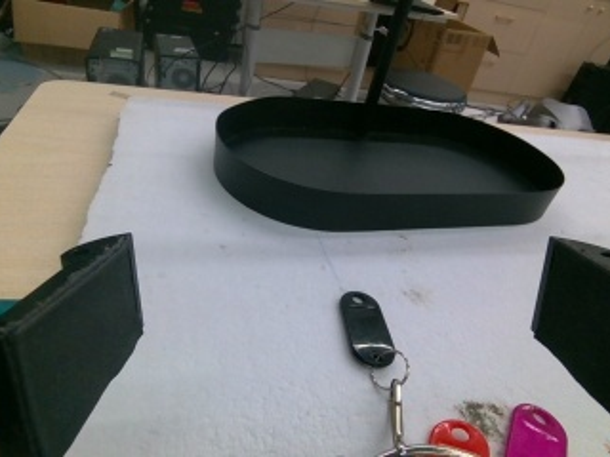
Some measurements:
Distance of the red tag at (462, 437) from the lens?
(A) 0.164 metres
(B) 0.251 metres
(A)
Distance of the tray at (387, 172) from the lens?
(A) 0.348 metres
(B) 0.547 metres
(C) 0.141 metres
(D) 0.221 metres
(A)
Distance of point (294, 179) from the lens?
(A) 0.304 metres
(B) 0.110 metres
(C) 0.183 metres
(A)
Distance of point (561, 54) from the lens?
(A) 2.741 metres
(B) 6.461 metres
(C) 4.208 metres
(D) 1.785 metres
(A)
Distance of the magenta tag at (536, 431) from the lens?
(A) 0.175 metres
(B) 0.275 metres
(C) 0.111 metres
(A)
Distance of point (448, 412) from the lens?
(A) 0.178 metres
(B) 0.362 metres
(A)
